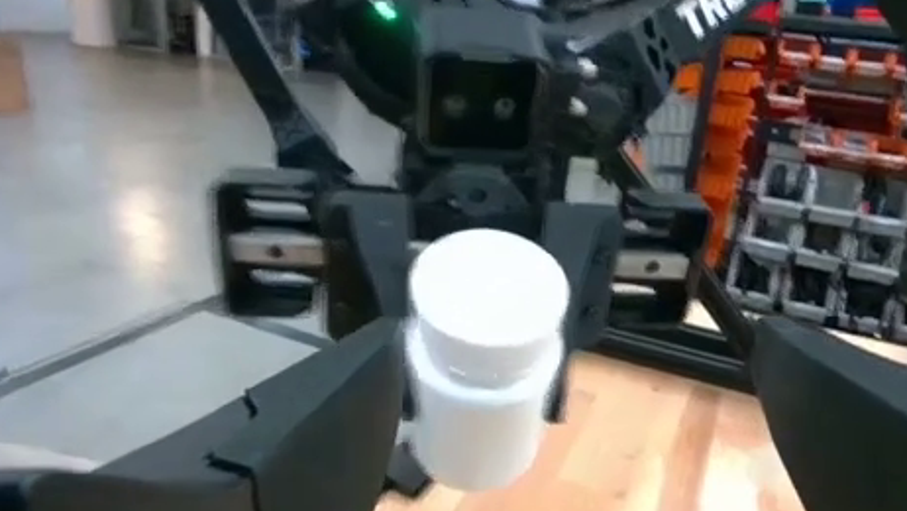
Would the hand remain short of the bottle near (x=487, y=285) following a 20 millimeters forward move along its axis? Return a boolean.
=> True
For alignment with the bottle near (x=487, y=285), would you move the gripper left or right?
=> Left
